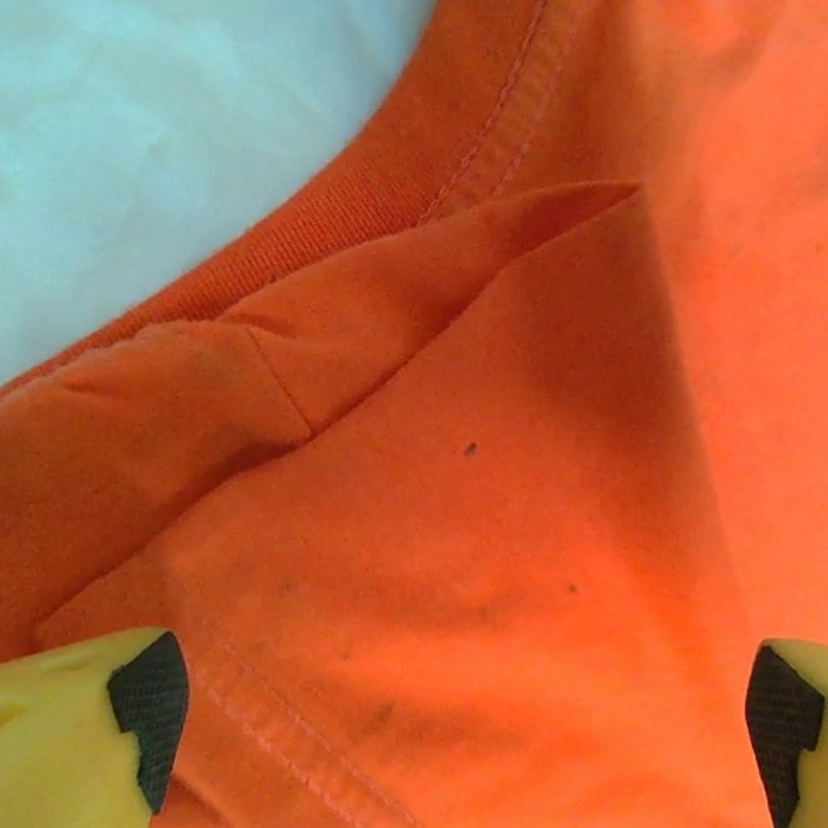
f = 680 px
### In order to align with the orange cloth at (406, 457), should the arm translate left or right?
Going by the photo, left.

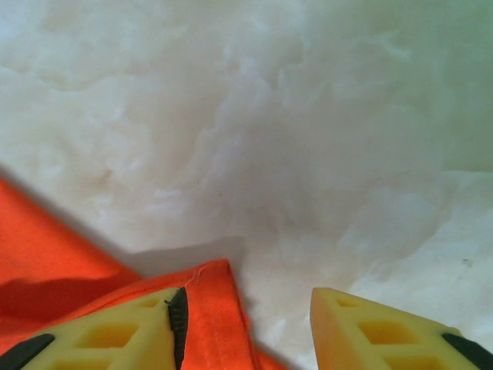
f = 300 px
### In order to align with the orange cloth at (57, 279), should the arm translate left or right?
Going by the photo, left.

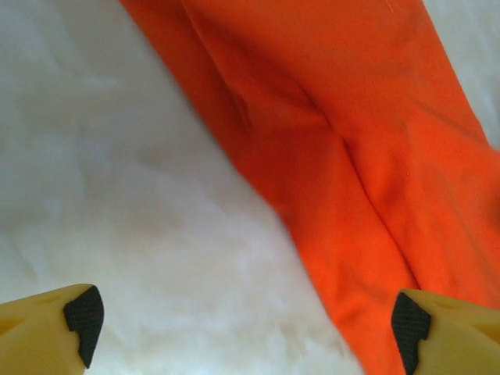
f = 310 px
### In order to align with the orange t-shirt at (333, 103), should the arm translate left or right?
Going by the photo, right.

